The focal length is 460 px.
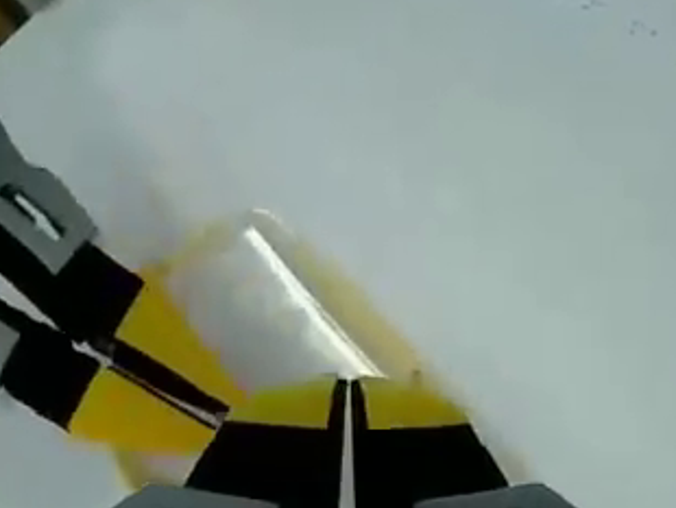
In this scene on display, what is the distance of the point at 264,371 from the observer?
0.772ft

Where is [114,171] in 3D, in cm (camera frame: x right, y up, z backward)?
(-17.3, 5.9, -32.3)

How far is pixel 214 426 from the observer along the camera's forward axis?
126mm

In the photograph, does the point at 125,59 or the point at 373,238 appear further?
the point at 125,59

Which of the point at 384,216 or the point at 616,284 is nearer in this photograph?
the point at 616,284

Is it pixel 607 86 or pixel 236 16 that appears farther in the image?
pixel 236 16

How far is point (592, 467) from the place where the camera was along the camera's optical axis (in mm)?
177

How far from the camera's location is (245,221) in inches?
10.84

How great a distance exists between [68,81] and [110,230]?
22.4 cm

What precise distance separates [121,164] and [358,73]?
194 millimetres

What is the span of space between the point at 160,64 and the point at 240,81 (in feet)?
0.332

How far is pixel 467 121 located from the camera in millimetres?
266

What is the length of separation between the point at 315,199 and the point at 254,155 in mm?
58

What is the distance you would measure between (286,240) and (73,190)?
0.653 ft

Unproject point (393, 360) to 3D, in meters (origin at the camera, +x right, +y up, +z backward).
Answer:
(0.027, -0.053, -0.223)

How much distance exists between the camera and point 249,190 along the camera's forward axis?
11.17 inches

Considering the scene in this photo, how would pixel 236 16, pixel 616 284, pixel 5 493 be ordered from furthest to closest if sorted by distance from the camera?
1. pixel 236 16
2. pixel 5 493
3. pixel 616 284

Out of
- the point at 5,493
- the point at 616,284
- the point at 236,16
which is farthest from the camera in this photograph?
the point at 236,16

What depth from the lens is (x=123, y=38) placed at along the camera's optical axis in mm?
406

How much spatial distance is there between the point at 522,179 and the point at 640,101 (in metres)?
0.106

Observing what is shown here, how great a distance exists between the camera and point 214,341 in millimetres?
249

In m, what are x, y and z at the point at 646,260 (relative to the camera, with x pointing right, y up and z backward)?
(0.162, -0.010, -0.206)

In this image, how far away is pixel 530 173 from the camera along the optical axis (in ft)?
0.795
